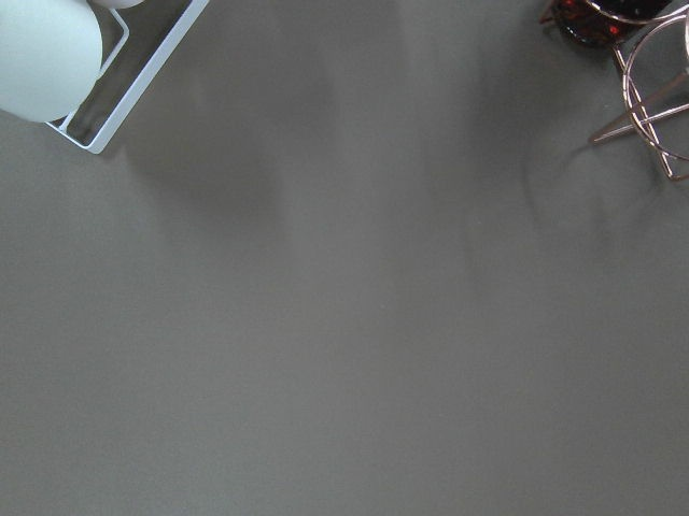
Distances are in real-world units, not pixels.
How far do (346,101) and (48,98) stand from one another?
18.2cm

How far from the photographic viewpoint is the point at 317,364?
34.3 cm

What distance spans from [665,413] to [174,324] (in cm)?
33.6

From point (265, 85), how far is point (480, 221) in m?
0.179

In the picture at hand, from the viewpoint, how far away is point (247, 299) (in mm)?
347

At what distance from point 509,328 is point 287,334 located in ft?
0.494

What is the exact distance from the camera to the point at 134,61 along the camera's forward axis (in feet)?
1.172

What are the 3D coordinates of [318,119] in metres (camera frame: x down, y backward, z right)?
(-0.099, -0.351, -0.019)

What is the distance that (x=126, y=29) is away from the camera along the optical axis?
34.8 centimetres

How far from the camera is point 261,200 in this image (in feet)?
1.150

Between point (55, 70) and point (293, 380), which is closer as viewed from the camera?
point (55, 70)

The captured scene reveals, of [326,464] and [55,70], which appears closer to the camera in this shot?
[55,70]

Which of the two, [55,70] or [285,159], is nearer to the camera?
[55,70]

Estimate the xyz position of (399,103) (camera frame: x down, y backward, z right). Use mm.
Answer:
(-110, -349, 38)

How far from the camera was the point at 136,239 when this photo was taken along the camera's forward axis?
0.353 metres

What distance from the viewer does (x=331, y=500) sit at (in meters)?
0.338

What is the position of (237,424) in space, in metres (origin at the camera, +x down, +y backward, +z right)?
(0.112, -0.344, -0.074)

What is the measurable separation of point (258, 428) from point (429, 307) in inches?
5.61

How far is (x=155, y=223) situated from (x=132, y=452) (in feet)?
0.525

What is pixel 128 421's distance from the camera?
0.348 metres

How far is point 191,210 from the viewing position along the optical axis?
0.353 meters
